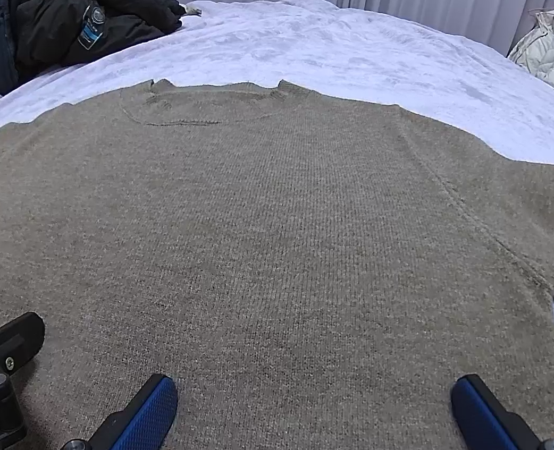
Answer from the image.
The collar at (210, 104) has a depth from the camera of 25 centimeters.
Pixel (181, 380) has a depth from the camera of 9 centimeters.
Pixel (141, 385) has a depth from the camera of 9 centimeters.
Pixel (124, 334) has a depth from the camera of 10 centimeters.
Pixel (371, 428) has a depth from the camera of 8 centimeters.
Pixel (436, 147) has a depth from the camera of 21 centimeters.
